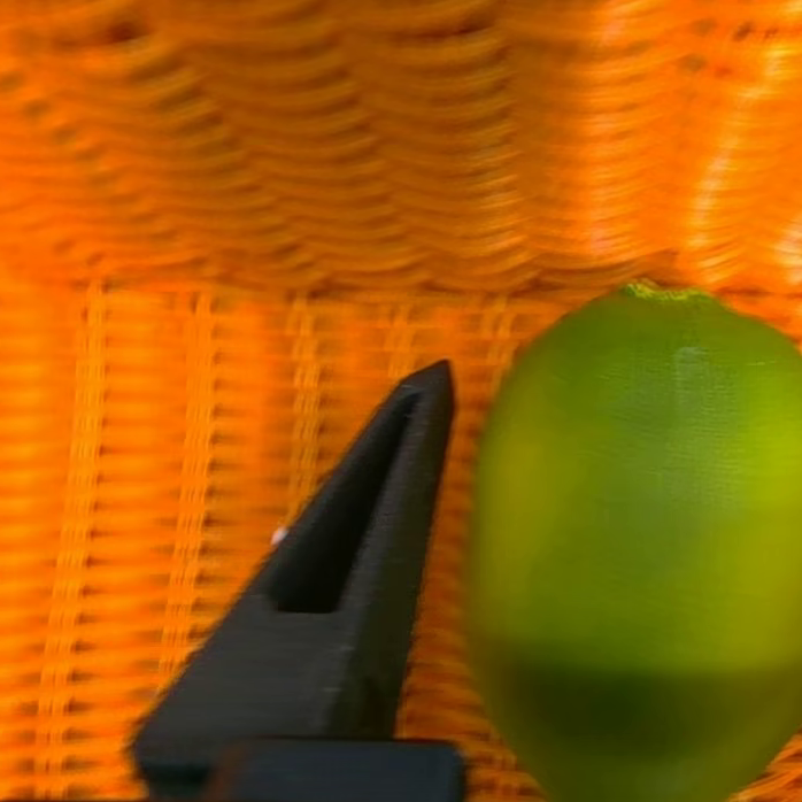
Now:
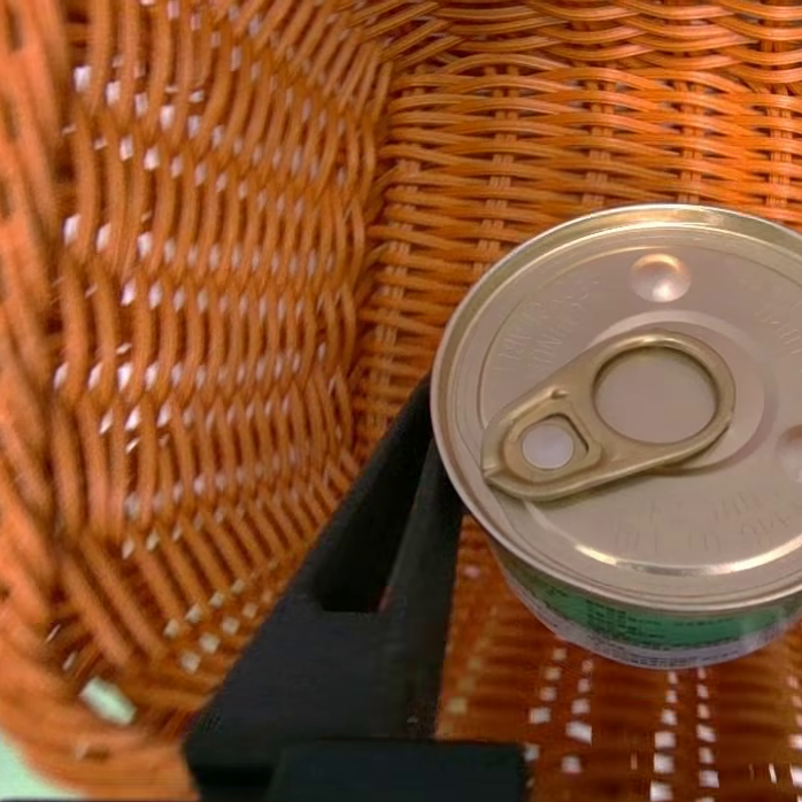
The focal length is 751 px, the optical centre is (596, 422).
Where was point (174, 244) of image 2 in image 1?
out of view
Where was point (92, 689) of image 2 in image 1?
out of view
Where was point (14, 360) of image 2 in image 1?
out of view
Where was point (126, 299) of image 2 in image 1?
out of view
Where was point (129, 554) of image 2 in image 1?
out of view
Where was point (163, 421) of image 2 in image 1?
out of view
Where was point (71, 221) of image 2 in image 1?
out of view
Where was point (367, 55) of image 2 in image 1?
out of view
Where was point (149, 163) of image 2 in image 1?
out of view
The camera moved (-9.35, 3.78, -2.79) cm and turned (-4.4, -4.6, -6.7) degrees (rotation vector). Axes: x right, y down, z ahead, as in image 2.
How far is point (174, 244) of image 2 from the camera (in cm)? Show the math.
Same point in image 1: out of view, so can't triangulate
Depth by eye ≈ 14.4 cm
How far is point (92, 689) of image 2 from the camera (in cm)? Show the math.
Same point in image 1: out of view, so can't triangulate
Depth by eye ≈ 12.4 cm
